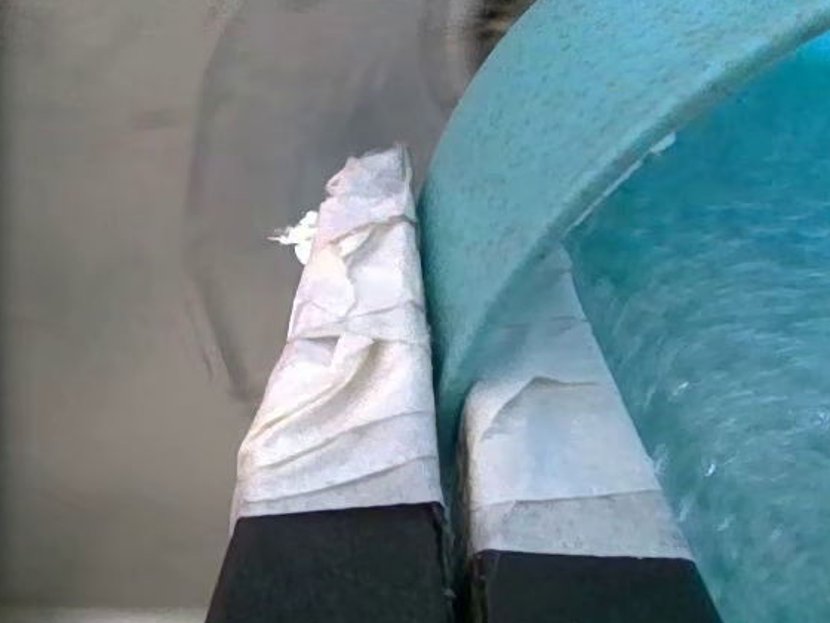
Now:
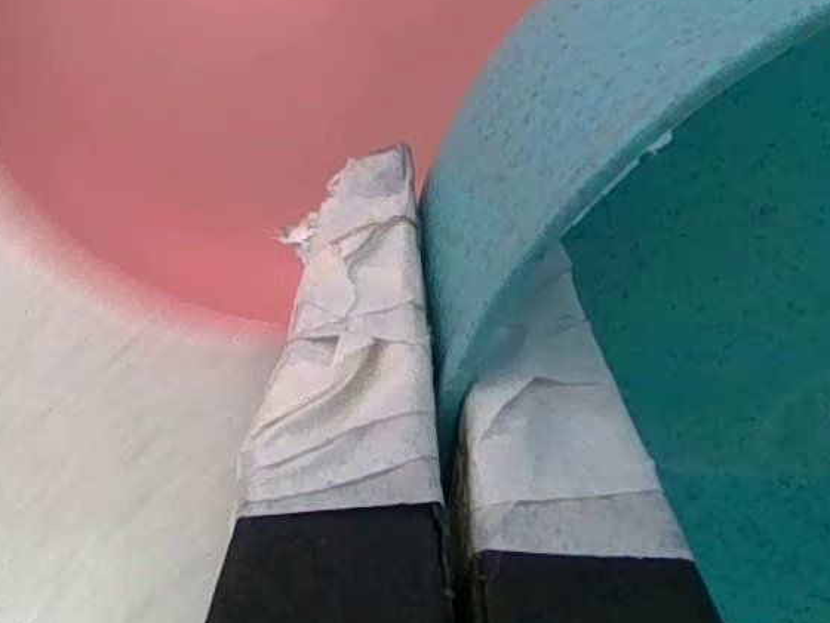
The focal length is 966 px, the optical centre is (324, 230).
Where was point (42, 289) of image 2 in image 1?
out of view
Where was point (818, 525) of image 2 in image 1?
out of view
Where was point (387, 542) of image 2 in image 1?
on the gripper
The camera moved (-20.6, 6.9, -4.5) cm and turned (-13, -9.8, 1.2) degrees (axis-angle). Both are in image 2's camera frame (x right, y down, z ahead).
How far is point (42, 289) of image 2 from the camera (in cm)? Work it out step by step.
Match in image 1: out of view, so can't triangulate
Estimated depth ≈ 31.8 cm
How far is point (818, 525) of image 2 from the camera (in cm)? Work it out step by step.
Match in image 1: out of view, so can't triangulate
Estimated depth ≈ 17.2 cm
